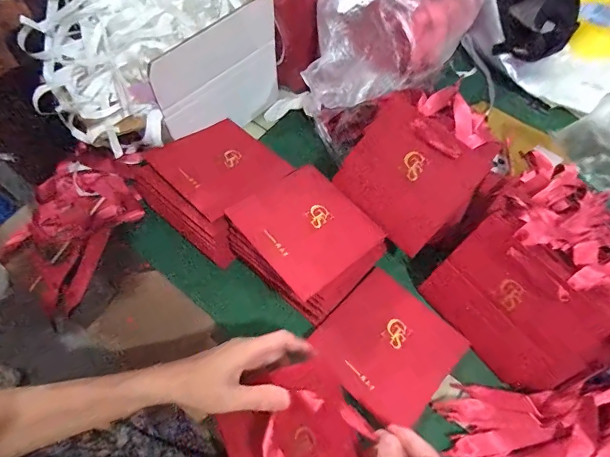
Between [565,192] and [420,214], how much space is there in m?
0.198

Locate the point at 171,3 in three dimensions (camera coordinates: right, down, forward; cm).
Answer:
(-14.4, -24.2, 39.5)

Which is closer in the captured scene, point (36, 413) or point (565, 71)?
point (36, 413)

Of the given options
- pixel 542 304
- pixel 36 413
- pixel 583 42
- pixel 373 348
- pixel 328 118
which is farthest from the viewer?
pixel 583 42

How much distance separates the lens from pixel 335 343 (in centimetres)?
41.9

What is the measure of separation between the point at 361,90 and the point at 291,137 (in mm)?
154

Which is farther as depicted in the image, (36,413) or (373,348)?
(373,348)

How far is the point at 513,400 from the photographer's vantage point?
1.265 feet

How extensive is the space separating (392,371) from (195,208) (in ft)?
0.955

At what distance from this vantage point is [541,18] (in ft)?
1.965

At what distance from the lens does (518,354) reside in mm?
396

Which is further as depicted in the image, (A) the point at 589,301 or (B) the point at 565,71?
(B) the point at 565,71

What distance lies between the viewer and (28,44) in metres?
0.409

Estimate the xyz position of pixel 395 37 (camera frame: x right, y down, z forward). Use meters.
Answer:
(0.105, -0.221, 0.425)

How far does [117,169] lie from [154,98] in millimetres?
139

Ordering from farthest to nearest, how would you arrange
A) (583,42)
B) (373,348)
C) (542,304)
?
(583,42)
(373,348)
(542,304)

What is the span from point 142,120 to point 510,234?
425 mm

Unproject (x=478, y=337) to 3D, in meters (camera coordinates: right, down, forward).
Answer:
(0.196, 0.123, 0.414)

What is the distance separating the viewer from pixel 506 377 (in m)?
0.409

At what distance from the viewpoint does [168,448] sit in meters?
0.457

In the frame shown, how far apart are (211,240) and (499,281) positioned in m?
0.323

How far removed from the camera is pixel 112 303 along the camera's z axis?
456 mm

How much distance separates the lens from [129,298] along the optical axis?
0.458 metres
